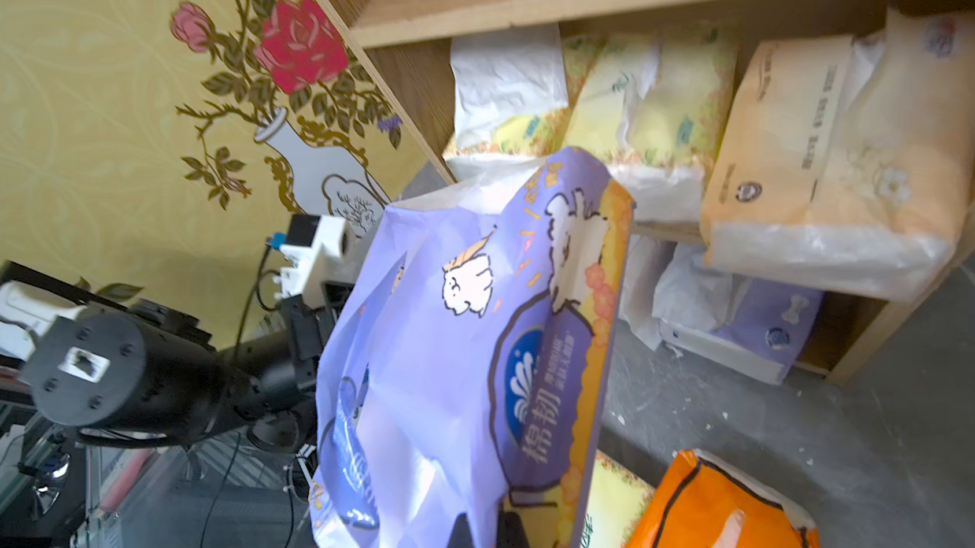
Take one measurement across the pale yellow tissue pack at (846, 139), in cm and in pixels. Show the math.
Physical span ≈ 12.4 cm
Edges: (819, 287), (866, 38)
Apparent span = sqrt((866 - 819)^2 + (287 - 38)^2) = 253 px
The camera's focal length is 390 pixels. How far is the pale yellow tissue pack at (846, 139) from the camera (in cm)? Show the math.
Distance = focal length * physical span / apparent span = 390 * 12.4 / 253 = 19.1 cm
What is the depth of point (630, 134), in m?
0.239
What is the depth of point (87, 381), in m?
0.206
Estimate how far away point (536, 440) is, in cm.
10.0
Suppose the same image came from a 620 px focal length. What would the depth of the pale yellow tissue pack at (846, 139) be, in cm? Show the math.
Distance = focal length * physical span / apparent span = 620 * 12.4 / 253 = 30.4 cm
